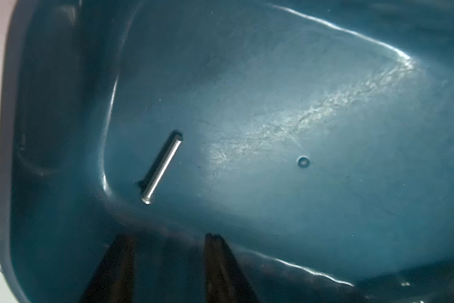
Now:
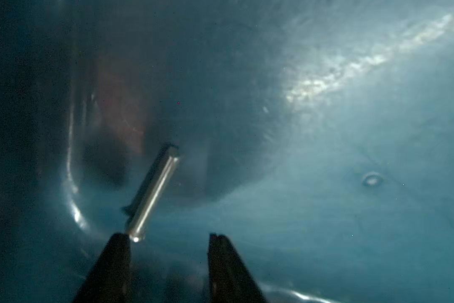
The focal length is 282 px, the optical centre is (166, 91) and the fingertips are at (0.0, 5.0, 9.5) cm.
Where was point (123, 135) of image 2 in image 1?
[144, 124]
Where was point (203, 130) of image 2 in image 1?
[197, 123]
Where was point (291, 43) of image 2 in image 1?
[251, 71]
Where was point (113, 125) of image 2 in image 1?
[137, 116]
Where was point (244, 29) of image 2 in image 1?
[225, 61]
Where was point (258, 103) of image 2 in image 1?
[232, 107]
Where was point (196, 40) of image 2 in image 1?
[197, 66]
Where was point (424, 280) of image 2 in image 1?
[344, 241]
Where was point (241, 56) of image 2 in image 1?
[223, 77]
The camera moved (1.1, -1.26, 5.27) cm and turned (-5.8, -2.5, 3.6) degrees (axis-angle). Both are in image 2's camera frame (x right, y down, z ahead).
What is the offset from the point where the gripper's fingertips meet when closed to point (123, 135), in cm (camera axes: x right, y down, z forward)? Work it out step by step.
Match in image 1: (144, 124)
Lens distortion: small
Corrected for the turn = (144, 124) rotated by (5.8, 2.5, -3.6) degrees = (158, 96)
Disparity in y = 96 − 135 = -39 px
Pixels from centre = 96 − 91 = 5 px
Depth = (focal length × move down − pixels from centre × move ahead) ÷ disparity = (282 × (-1.26) − 5 × 5.27) ÷ (-39) = (-355.32 − 26.35) ÷ (-39) = -381.67 ÷ (-39) = 9.8 cm
Right of the camera = (x − centre x) × depth ÷ focal length = (123 − 166) × 9.8 ÷ 282 = -1.5 cm
Down from the camera = (y − centre y) × depth ÷ focal length = (135 − 91) × 9.8 ÷ 282 = 1.5 cm
Offset = (right, down, depth) − fingertips = (-1.5, 1.5, 9.8) − (0.0, 5.0, 9.5) = (-1.5, -3.5, 0.3) cm
Would closing now pinch that exact spot? no
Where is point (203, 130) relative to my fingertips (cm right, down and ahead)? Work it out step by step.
Match in image 1: (197, 123)
Lens distortion: small
Corrected for the turn = (197, 123) rotated by (5.8, 2.5, -3.6) degrees = (210, 92)
Disparity in y = 92 − 130 = -38 px
Pixels from centre = 92 − 91 = 1 px
Depth = (focal length × move down − pixels from centre × move ahead) ÷ disparity = (282 × (-1.26) − 1 × 5.27) ÷ (-38) = (-355.32 − 5.27) ÷ (-38) = -360.59 ÷ (-38) = 9.5 cm
Right of the camera = (x − centre x) × depth ÷ focal length = (203 − 166) × 9.5 ÷ 282 = 1.2 cm
Down from the camera = (y − centre y) × depth ÷ focal length = (130 − 91) × 9.5 ÷ 282 = 1.3 cm
Offset = (right, down, depth) − fingertips = (1.2, 1.3, 9.5) − (0.0, 5.0, 9.5) = (1.2, -3.7, 0.0) cm
Would closing now pinch that exact spot? no
